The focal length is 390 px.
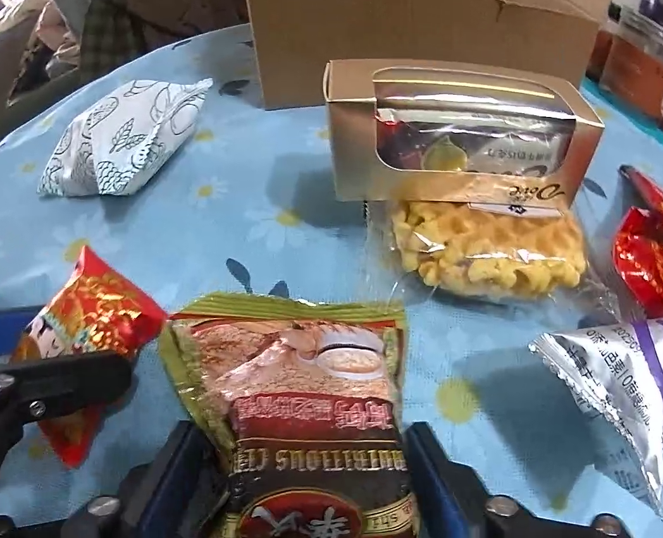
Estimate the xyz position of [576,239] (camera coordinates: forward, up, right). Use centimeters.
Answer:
(13.5, 1.5, 9.9)

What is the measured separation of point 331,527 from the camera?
0.227 feet

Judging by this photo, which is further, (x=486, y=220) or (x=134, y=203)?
(x=134, y=203)

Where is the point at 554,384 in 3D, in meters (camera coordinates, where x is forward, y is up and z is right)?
(0.125, -0.040, 0.085)

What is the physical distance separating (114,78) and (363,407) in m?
0.33

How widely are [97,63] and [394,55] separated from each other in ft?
2.18

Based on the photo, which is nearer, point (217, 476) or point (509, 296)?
point (217, 476)

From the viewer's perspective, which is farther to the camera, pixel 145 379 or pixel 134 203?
pixel 134 203

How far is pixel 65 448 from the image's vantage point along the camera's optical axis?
0.325 feet

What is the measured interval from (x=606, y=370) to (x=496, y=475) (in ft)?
0.16

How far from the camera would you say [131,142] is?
6.43 inches

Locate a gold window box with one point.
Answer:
[457, 133]

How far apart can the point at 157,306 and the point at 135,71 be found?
0.25 metres

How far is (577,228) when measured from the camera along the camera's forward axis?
13.8 centimetres

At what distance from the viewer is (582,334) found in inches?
3.91

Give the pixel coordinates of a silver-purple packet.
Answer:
(653, 392)

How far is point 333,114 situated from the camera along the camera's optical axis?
0.401 ft

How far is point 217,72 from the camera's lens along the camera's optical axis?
27.0 centimetres

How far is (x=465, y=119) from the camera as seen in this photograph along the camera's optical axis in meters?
0.12
